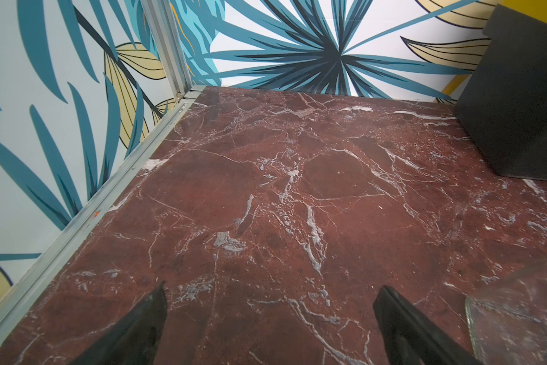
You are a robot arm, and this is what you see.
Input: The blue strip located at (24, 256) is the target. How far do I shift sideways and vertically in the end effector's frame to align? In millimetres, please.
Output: Left 273 millimetres, down 93 millimetres
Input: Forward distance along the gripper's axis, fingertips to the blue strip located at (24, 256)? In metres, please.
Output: 0.109 metres
